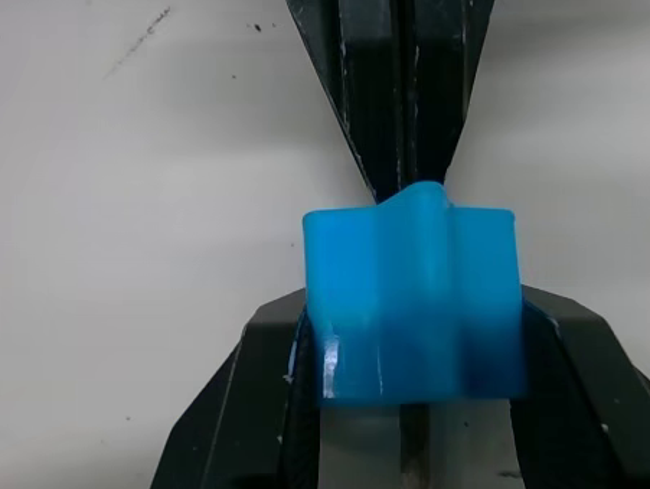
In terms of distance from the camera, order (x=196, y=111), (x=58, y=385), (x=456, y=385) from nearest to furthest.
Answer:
(x=456, y=385) → (x=58, y=385) → (x=196, y=111)

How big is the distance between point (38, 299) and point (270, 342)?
53mm

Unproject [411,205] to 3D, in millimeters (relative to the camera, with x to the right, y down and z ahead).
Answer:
(12, -5, 77)

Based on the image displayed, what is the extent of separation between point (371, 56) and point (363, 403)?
5.1 cm

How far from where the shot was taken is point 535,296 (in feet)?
0.275

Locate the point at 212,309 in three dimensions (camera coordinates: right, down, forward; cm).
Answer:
(-2.0, 1.1, 10.1)

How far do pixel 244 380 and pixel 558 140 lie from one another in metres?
0.080

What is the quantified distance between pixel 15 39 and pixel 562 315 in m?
0.123

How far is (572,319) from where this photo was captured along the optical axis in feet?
0.240

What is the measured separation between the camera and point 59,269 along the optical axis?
0.104m

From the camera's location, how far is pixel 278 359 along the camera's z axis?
0.230 ft

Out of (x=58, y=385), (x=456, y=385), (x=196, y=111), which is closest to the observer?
(x=456, y=385)

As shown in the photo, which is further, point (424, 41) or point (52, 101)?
point (52, 101)

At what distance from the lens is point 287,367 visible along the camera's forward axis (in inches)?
2.72

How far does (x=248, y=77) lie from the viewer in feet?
0.396

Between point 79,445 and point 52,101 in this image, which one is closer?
point 79,445

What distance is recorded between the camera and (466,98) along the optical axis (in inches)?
3.58

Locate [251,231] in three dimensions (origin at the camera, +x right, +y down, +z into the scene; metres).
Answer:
(-0.014, -0.002, 0.106)

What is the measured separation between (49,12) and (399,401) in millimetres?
114

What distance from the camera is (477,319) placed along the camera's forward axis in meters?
0.078

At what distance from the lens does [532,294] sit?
8.5 centimetres

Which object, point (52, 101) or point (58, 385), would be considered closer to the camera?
point (58, 385)
